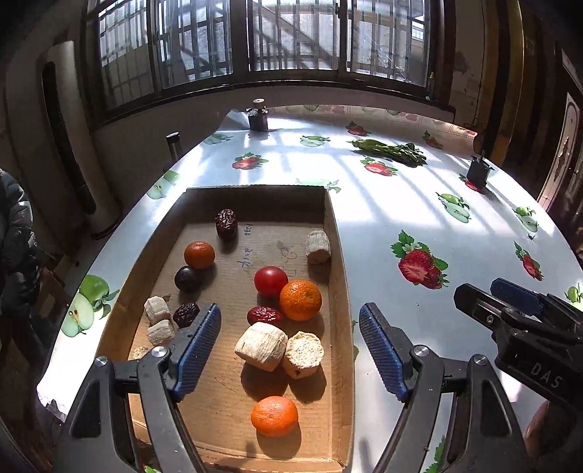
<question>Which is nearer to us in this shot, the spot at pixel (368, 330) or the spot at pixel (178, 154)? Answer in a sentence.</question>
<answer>Of the spot at pixel (368, 330) and the spot at pixel (178, 154), the camera is closer to the spot at pixel (368, 330).</answer>
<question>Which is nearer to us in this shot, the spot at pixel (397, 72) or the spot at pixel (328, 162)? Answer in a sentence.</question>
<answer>Of the spot at pixel (397, 72) and the spot at pixel (328, 162), the camera is closer to the spot at pixel (328, 162).</answer>
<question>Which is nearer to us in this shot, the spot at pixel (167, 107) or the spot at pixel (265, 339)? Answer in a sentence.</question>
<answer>Of the spot at pixel (167, 107) and the spot at pixel (265, 339), the camera is closer to the spot at pixel (265, 339).</answer>
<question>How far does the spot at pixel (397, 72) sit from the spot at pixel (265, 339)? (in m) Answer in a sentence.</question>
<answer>From the spot at pixel (265, 339) to the spot at pixel (397, 72) it is 1.591 metres.</answer>
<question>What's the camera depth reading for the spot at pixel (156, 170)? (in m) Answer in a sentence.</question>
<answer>Judging by eye, the spot at pixel (156, 170) is 1.426 metres from the camera.</answer>
